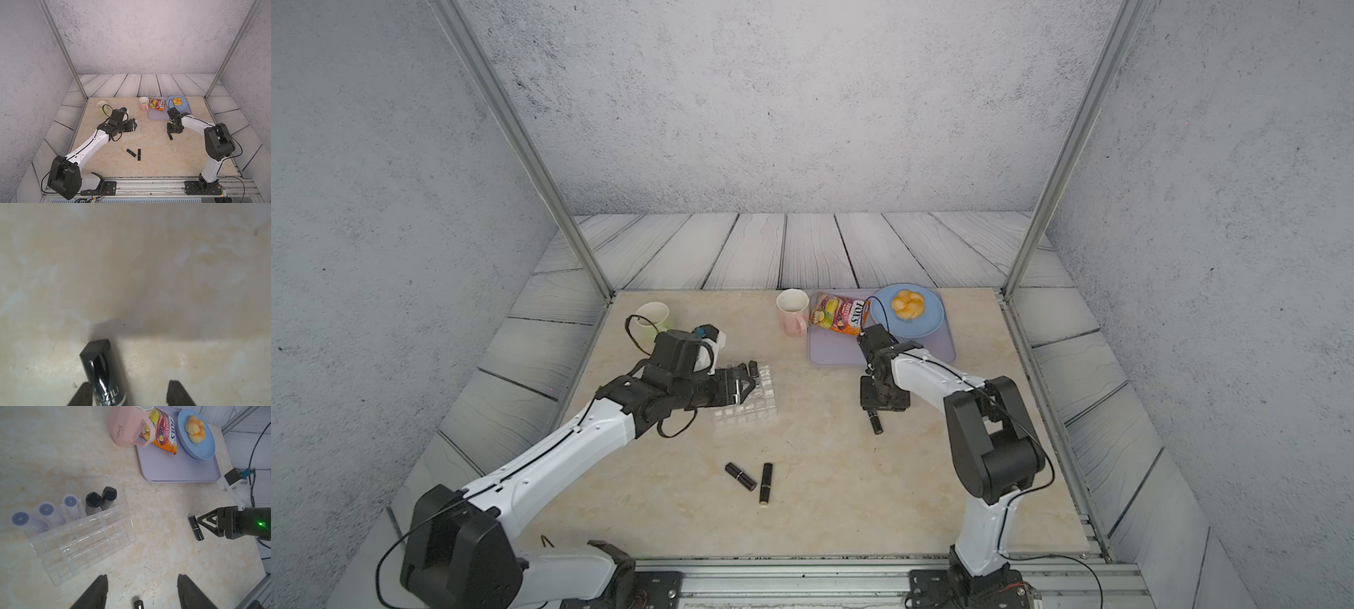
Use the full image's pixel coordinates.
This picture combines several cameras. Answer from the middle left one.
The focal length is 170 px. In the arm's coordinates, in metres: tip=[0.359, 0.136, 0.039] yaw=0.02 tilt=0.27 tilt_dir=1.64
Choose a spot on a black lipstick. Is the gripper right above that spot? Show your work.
Black lipstick: at (107, 385)
Where the gripper would land: (131, 358)
Gap right in the picture: about -0.014 m
Gap up in the picture: about -0.008 m
Picture right, in the arm's axes = (cos(yaw), sin(yaw)) = (cos(0.02), sin(0.02)) = (1.000, 0.020)
Picture up, in the arm's axes = (-sin(yaw), cos(yaw)) = (-0.020, 1.000)
Move = gap right * picture right + gap up * picture up = -0.014 * (1.000, 0.020) + (-0.008) * (-0.020, 1.000) = (-0.014, -0.008) m
Goal = tip + move = (0.359, 0.136) + (-0.014, -0.008) = (0.345, 0.128) m
Distance to move = sqrt((-0.014)^2 + (-0.008)^2) = 0.016 m
Lined up (within 0.02 m)? 0.016 < 0.02, so yes
